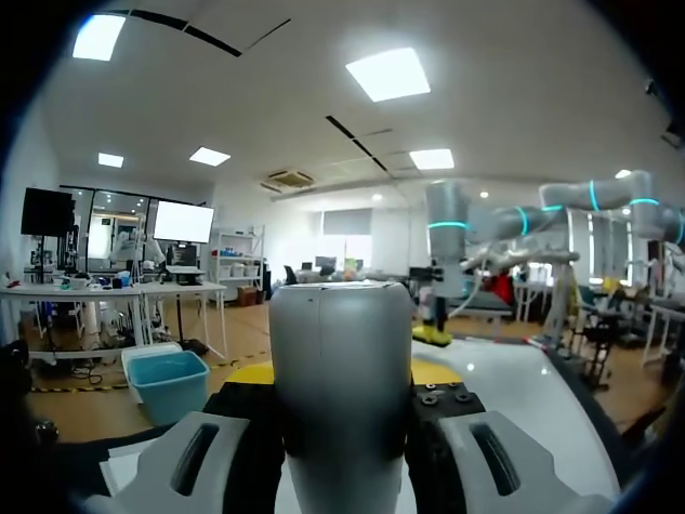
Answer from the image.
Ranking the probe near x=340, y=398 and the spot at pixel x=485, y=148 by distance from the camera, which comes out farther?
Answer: The spot at pixel x=485, y=148
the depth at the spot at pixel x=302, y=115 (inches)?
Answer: 88.2 inches
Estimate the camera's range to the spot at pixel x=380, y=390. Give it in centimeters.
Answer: 6.5 centimeters
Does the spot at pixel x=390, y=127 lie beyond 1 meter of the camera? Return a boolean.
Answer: True
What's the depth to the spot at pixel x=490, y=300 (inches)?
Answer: 67.7 inches
